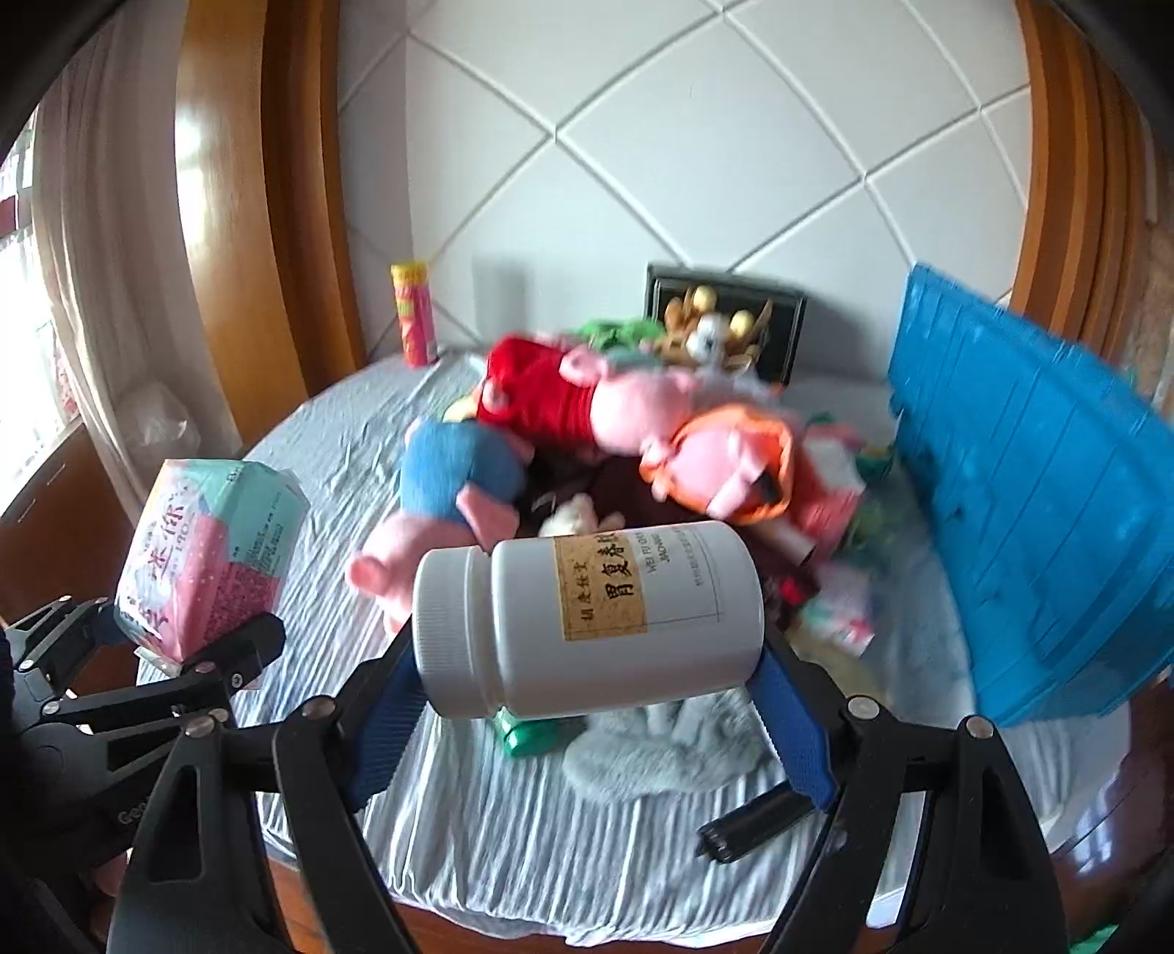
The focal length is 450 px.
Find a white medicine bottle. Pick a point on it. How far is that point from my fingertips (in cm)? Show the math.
Where the fingertips would meet: at (591, 620), depth ≈ 12.9 cm
White medicine bottle: at (587, 624), depth ≈ 8.4 cm
Forward = object depth − fingertip depth = 8.4 − 12.9 = -4.5 cm
Right of the fingertips ≈ -0.1 cm
Down from the fingertips ≈ -1.2 cm
Distance = √(forward² + right² + down²) = √((-4.5)² + (-0.1)² + (-1.2)²) = 4.7 cm
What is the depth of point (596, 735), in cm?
27.1
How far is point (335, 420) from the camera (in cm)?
64.8
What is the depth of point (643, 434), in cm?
36.1
